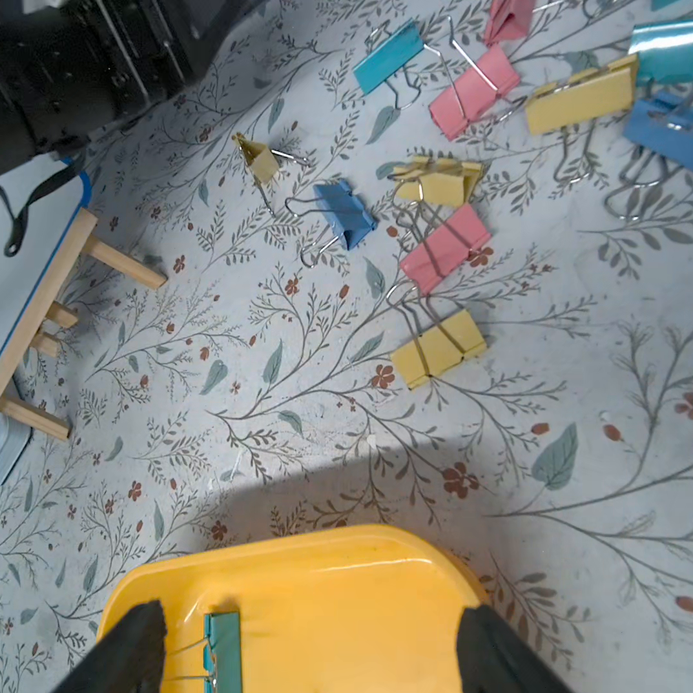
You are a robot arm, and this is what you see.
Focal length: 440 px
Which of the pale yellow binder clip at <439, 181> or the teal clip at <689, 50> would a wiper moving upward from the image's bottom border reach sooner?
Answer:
the pale yellow binder clip
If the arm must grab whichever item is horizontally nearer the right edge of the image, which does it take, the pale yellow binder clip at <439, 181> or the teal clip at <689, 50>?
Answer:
the teal clip
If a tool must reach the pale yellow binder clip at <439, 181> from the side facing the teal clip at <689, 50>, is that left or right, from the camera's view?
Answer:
right
